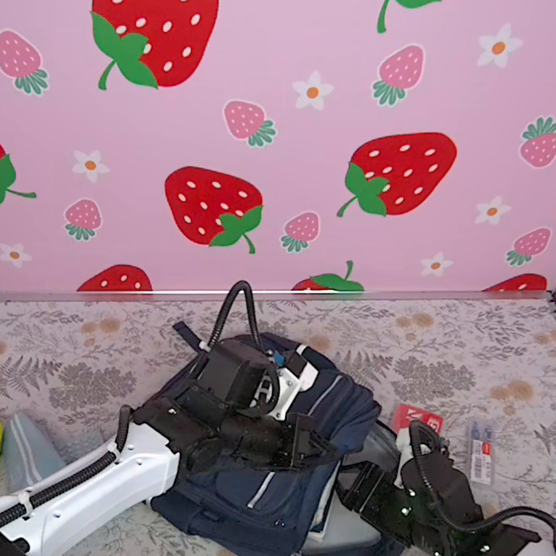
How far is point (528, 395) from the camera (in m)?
1.092
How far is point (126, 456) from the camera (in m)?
0.562
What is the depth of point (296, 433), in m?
0.704
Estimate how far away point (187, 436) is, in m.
0.605
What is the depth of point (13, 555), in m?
0.450
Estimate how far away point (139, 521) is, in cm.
94.3
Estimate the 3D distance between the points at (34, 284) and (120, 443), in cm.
80.2
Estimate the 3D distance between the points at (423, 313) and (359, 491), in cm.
55.8
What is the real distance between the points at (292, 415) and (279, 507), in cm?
15.6
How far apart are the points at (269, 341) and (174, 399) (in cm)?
45.7
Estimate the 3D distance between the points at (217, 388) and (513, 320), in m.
0.801
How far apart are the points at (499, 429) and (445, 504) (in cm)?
45.9
